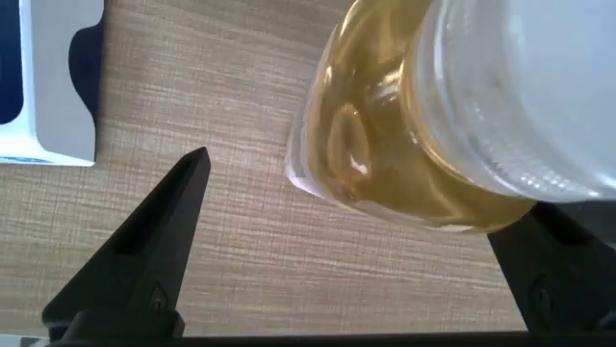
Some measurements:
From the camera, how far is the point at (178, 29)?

Somewhere near 8.2 inches.

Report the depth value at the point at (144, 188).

The point at (144, 188) sits about 7.9 inches away.

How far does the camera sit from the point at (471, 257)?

The point at (471, 257) sits about 9.3 inches away.

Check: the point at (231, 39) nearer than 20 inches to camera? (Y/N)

Y

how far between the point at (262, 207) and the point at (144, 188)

Estimated: 3.0 inches.

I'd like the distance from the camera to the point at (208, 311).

Approximately 8.1 inches.

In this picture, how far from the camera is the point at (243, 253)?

Close to 8.3 inches.

